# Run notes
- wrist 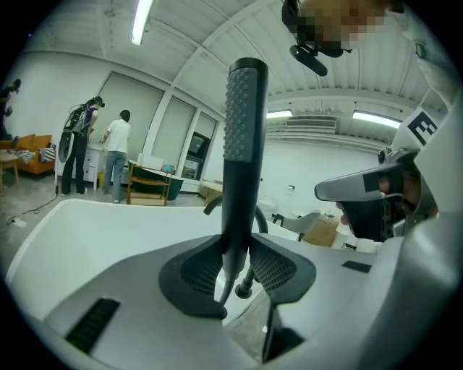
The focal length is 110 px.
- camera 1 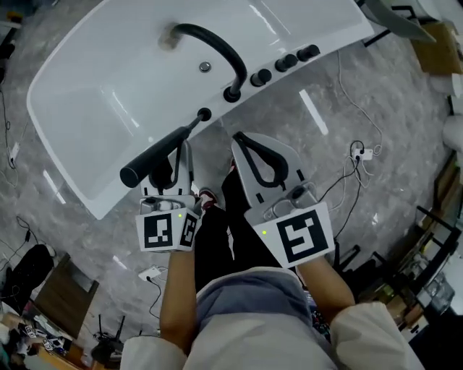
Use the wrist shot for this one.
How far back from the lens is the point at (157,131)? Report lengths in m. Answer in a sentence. The depth of the point at (157,131) is 2.05 m.
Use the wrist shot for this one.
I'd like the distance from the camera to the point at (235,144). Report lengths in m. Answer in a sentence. Measured from the camera, the point at (235,144) is 0.07 m away.
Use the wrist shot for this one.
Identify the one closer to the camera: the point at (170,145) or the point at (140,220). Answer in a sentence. Comparing the point at (170,145) with the point at (140,220), the nearer to the camera is the point at (140,220).
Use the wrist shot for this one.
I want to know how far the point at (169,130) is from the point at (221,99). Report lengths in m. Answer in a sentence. Taking depth into account, the point at (169,130) and the point at (221,99) are 1.54 m apart.
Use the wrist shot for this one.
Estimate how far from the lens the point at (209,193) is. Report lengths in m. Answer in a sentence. The distance from the camera to the point at (209,193) is 2.77 m.
